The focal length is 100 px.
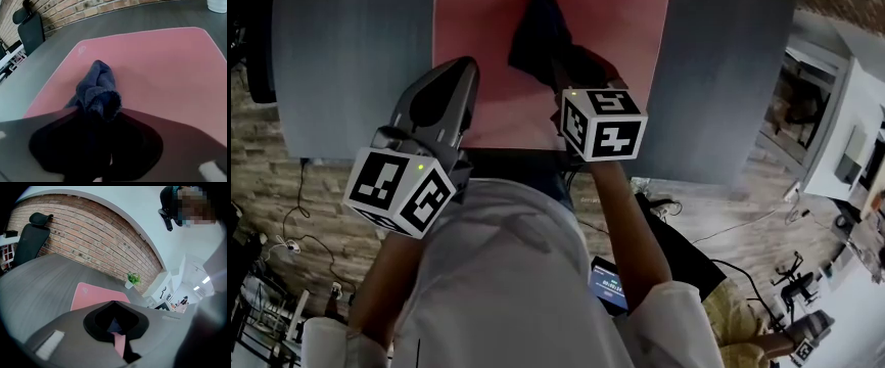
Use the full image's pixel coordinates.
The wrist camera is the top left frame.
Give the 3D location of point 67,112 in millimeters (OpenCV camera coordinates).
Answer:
(-39, 21, 82)

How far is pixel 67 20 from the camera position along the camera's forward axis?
0.56 m

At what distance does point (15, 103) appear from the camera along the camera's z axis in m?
0.23

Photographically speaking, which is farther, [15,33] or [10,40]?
[10,40]

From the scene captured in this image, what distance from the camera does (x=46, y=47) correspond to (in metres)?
0.41

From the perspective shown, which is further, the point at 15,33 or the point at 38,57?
the point at 15,33

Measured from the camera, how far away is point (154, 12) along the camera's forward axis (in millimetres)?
289

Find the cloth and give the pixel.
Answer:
(98, 87)

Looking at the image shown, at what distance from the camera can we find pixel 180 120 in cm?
12.1

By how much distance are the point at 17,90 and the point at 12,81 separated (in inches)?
5.88

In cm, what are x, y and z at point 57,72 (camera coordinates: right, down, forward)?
(-16.2, -4.6, 25.0)

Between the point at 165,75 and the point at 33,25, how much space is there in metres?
0.99

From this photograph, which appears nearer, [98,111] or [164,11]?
[98,111]

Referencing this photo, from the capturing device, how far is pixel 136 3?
0.37 m

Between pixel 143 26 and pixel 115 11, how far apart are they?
30.5 cm

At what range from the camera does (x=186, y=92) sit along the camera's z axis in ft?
0.44

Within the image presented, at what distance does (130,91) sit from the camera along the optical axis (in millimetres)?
163

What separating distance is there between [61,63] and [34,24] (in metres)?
0.70
